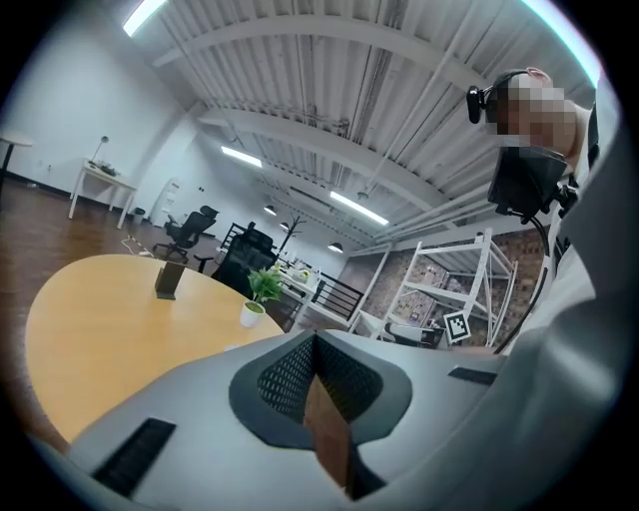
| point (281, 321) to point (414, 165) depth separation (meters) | 0.6 |
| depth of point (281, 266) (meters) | 2.5 |
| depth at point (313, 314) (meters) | 3.6 |
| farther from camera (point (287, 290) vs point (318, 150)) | point (287, 290) |
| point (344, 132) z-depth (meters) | 1.9 |
